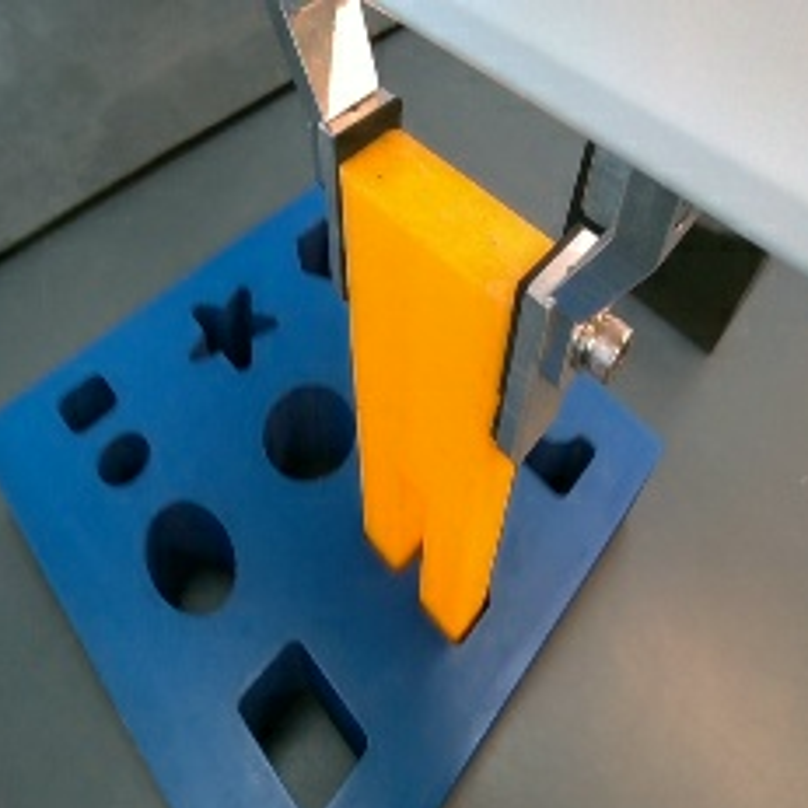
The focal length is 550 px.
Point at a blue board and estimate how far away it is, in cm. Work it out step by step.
Position in the image: (204, 452)
Edges: (39, 385), (501, 702)
Span in the image = √((501 - 39)² + (702 - 385)²) = 560 px
Real span ≈ 23.0 cm
Depth = focal length × real span / span in the image = 550 × 23.0 / 560 = 22.6 cm
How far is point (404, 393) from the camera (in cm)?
14.9
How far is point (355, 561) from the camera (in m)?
0.22
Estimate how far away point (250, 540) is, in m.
0.22
